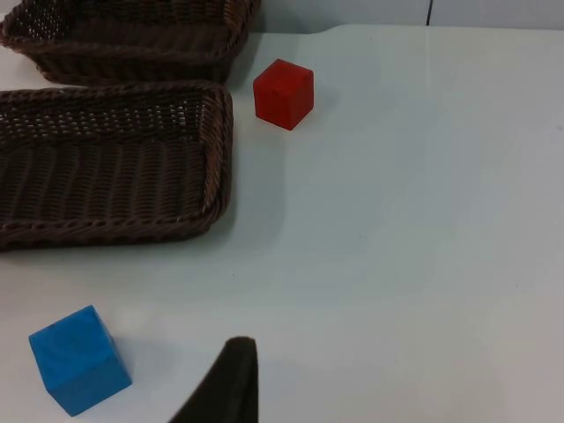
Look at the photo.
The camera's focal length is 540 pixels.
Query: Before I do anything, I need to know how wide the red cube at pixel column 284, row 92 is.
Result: That'd be about 75 millimeters.
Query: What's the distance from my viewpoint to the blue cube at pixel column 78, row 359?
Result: I'd estimate 374 millimeters.
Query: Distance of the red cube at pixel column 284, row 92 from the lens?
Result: Roughly 559 millimeters.
